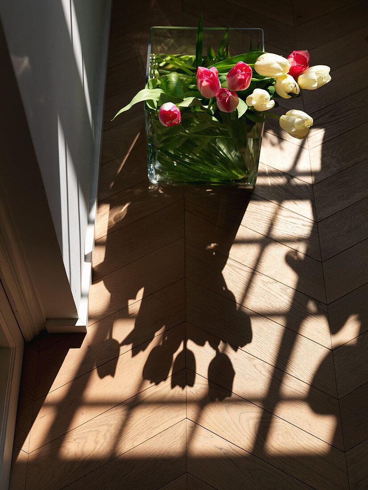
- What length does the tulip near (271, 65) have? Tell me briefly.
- 2.2 inches or so.
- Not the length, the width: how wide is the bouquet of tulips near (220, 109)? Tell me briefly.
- Around 13.0 inches across.
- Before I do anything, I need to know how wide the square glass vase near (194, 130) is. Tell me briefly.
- Around 8.5 inches, I'd say.
